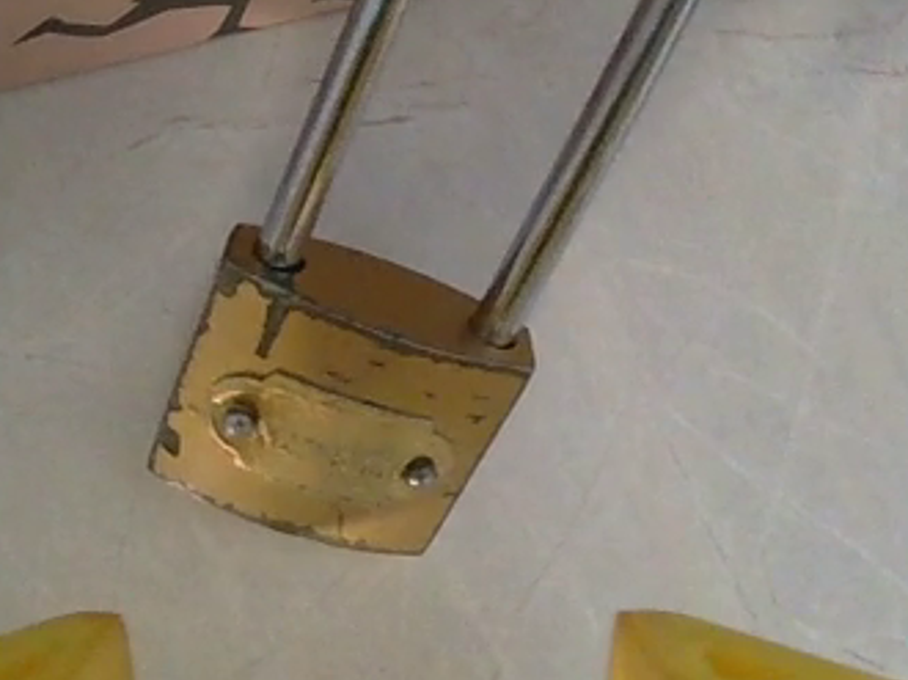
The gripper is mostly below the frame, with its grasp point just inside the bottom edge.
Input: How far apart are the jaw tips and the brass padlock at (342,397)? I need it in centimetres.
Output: 2.4
